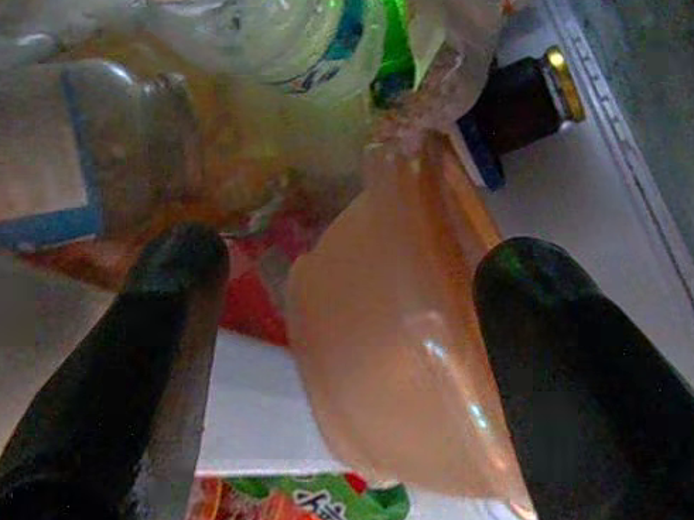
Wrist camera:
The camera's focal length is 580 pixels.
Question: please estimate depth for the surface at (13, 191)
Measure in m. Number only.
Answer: 0.203

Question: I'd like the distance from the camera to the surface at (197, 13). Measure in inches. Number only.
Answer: 5.8

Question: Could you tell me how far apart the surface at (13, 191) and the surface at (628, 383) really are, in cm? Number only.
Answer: 21.0

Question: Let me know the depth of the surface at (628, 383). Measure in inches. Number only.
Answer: 2.7

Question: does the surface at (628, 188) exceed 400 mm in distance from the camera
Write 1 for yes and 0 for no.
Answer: 1

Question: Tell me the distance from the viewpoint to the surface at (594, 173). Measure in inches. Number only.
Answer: 19.9

